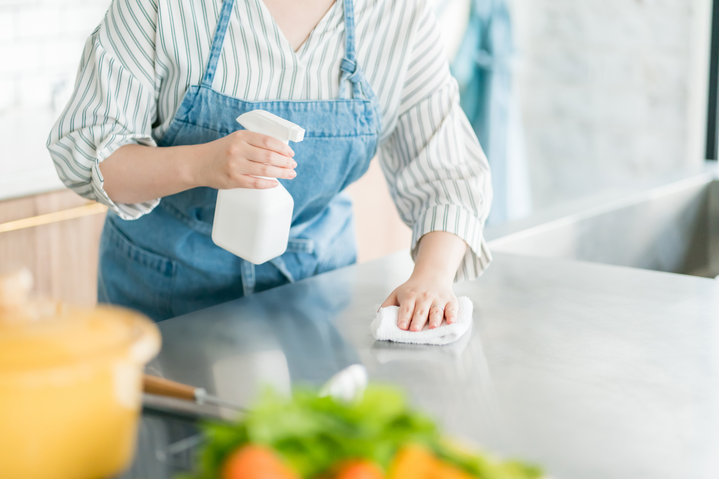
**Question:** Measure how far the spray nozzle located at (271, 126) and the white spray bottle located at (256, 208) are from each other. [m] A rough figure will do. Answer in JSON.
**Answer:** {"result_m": 0.1}

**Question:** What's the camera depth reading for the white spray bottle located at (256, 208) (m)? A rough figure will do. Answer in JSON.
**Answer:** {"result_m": 1.4}

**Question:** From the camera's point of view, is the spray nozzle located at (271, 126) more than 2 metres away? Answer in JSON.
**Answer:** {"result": false}

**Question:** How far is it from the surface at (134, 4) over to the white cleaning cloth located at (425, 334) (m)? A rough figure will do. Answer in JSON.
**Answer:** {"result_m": 0.6}

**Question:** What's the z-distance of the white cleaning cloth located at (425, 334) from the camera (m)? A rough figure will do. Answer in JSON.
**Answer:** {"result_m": 1.4}

